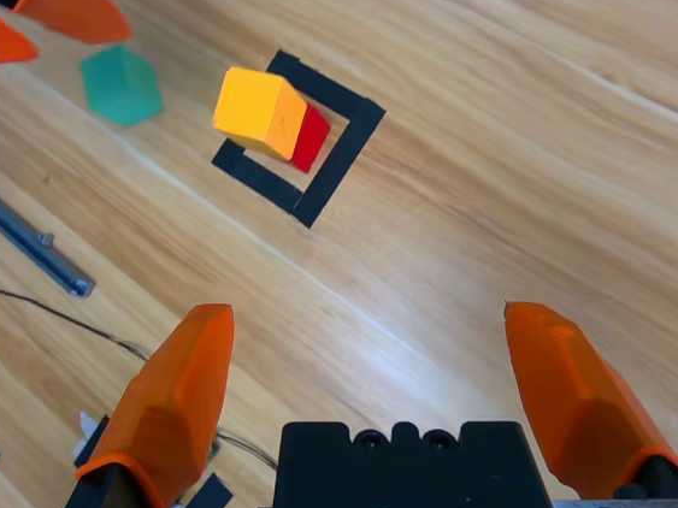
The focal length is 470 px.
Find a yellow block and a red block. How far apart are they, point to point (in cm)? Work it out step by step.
Yellow block: pixel (259, 111), depth ~ 27.8 cm
Red block: pixel (316, 129), depth ~ 33.0 cm
Gap in the image plane ~ 3.0 cm
Depth gap = 33.0 - 27.8 = 5.2 cm
Straight-line distance = sqrt(gap in the image plane**2 + depth gap**2) = sqrt(3.0**2 + 5.2**2) = 6.0 cm
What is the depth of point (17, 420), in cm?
42.3
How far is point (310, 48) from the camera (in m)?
0.357
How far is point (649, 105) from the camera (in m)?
0.296
